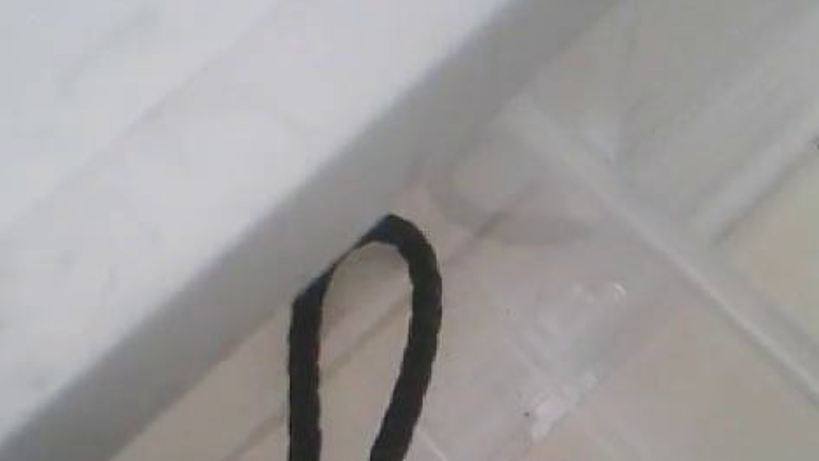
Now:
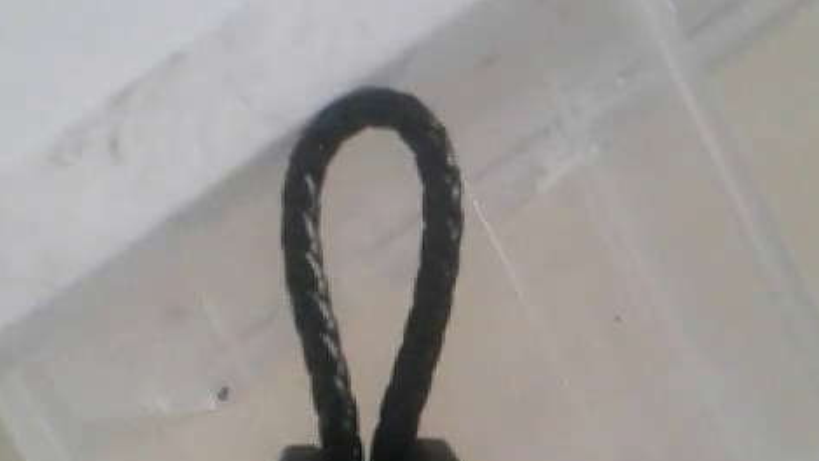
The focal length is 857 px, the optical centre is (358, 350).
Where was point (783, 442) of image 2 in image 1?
out of view
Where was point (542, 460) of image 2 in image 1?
out of view
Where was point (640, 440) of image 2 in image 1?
out of view
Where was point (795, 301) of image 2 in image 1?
out of view
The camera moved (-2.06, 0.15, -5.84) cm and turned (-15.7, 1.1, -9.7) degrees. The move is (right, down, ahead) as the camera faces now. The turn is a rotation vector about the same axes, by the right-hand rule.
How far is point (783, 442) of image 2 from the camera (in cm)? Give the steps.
Match in image 1: out of view, so can't triangulate
Estimated depth ≈ 36.7 cm
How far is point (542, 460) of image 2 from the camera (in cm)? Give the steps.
Match in image 1: out of view, so can't triangulate
Estimated depth ≈ 37.4 cm
